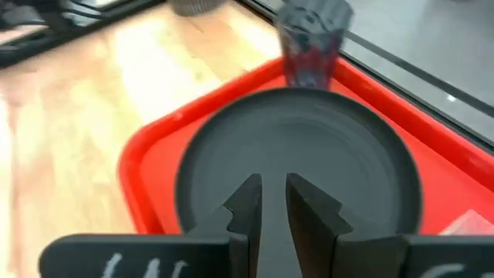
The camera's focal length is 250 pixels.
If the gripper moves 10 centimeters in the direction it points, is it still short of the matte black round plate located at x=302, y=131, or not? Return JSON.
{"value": true}
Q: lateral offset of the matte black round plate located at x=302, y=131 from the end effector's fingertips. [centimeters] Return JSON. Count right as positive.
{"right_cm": 6.0}
